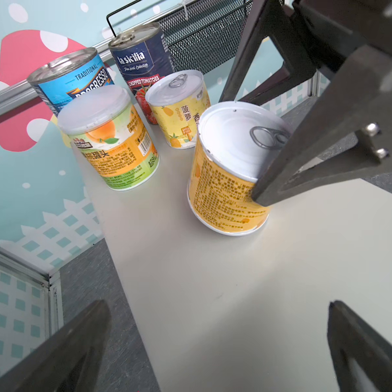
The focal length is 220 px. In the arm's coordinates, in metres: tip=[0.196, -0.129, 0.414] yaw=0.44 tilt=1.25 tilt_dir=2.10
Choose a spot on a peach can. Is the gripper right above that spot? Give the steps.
Peach can: at (109, 139)
Spot straight below the gripper: (239, 346)
Offset right in the picture ≈ -0.107 m
Offset up in the picture ≈ 0.158 m
Picture right, in the arm's axes = (cos(yaw), sin(yaw)) = (cos(0.44), sin(0.44)) = (0.905, 0.426)
Picture up, in the arm's axes = (-sin(yaw), cos(yaw)) = (-0.426, 0.905)
Move = offset right × picture right + offset up × picture up = -0.107 × (0.905, 0.426) + 0.158 × (-0.426, 0.905) = (-0.164, 0.097) m
Goal = tip + move = (0.196, -0.129) + (-0.164, 0.097) = (0.032, -0.032) m
Distance to move = √((-0.164)² + 0.097²) = 0.191 m
Lined up (within 0.02 m)? 0.191 ≥ 0.02, so no
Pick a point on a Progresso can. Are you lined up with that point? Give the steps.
Progresso can: at (68, 81)
Spot straight below the gripper: (239, 346)
Offset right in the picture ≈ -0.155 m
Offset up in the picture ≈ 0.221 m
Picture right, in the arm's axes = (cos(yaw), sin(yaw)) = (cos(0.44), sin(0.44)) = (0.905, 0.426)
Picture up, in the arm's axes = (-sin(yaw), cos(yaw)) = (-0.426, 0.905)
Move = offset right × picture right + offset up × picture up = -0.155 × (0.905, 0.426) + 0.221 × (-0.426, 0.905) = (-0.234, 0.134) m
Goal = tip + move = (0.196, -0.129) + (-0.234, 0.134) = (-0.038, 0.005) m
Distance to move = √((-0.234)² + 0.134²) = 0.270 m
Lined up (within 0.02 m)? 0.270 ≥ 0.02, so no
